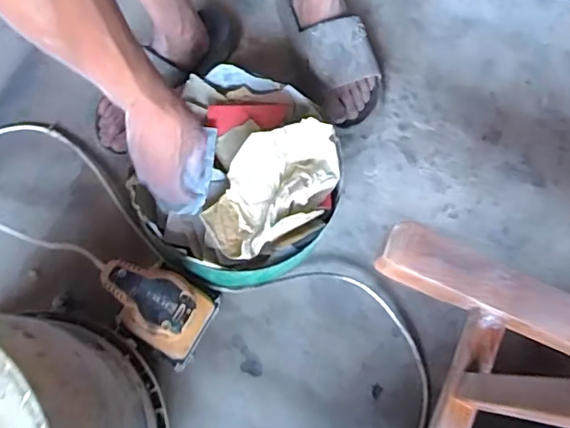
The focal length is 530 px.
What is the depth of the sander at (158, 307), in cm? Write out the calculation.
Opposite edges: (103, 265), (200, 338)
Physical size ≈ 14.9 cm
Apparent size = √((200 − 103)² + (338 − 265)²) = 121 px
Distance from the camera = focal length × physical size ÷ apparent size = 530 × 14.9 ÷ 121 = 65.3 cm
